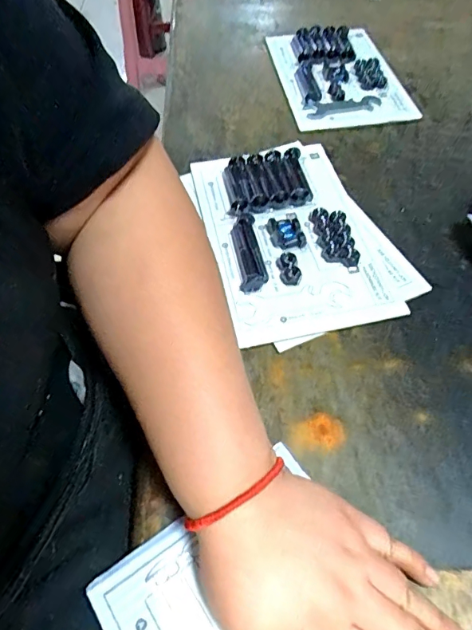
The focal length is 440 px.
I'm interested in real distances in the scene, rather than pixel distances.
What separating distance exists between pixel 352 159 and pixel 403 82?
18.0 cm

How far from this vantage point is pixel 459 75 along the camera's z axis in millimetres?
608

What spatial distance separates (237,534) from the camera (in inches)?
9.37

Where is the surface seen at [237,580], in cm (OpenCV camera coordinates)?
(0.1, 13.9, 23.2)

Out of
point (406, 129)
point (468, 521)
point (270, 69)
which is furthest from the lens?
point (270, 69)

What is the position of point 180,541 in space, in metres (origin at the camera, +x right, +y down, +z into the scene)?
(-0.035, 0.143, 0.282)

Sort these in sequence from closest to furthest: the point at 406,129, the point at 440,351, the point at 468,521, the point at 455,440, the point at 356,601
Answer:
the point at 356,601 < the point at 468,521 < the point at 455,440 < the point at 440,351 < the point at 406,129

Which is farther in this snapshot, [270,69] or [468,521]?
[270,69]

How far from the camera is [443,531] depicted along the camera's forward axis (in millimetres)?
285

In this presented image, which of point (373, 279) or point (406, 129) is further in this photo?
point (406, 129)

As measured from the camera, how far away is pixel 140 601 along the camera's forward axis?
26.1 centimetres

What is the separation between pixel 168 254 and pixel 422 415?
0.22 metres

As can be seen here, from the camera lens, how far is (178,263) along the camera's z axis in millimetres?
262

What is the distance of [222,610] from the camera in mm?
234

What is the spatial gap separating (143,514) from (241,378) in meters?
0.12

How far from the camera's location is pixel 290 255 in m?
0.41

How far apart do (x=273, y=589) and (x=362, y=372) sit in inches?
6.91

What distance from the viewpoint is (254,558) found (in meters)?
0.23

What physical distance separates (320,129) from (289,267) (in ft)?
0.81

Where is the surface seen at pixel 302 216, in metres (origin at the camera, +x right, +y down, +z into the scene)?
(0.066, -0.097, 0.440)

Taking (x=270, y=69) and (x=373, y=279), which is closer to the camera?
(x=373, y=279)

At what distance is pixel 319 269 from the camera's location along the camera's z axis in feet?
1.33

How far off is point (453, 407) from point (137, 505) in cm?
23.9
